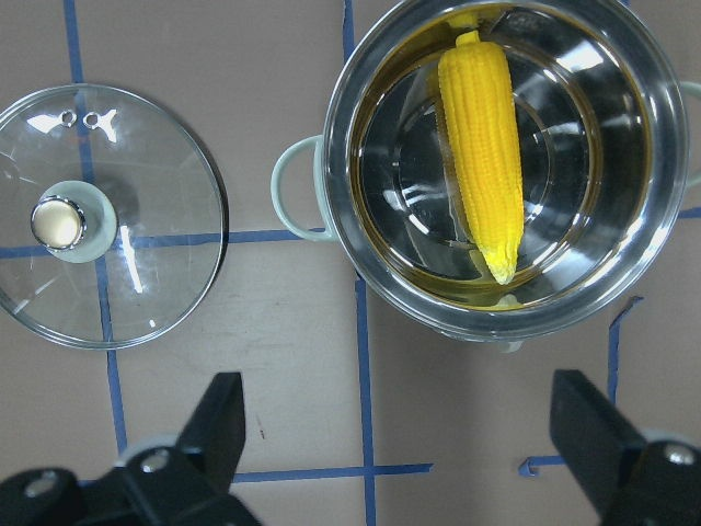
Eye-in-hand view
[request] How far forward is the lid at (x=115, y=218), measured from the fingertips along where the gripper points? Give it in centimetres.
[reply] Approx. 27.5 centimetres.
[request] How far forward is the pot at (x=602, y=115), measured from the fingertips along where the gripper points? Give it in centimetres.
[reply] Approx. 24.5 centimetres.
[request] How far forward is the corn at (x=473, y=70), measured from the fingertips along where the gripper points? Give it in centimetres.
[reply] Approx. 23.4 centimetres.
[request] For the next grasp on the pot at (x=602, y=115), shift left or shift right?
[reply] I'm going with right.
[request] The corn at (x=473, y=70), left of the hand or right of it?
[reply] I'm going with right.
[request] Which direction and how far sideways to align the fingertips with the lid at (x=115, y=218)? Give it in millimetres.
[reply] Estimate: 222 millimetres left.
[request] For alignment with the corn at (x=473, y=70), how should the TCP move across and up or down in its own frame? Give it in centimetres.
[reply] The gripper should go 6.4 centimetres right and 12.8 centimetres up.
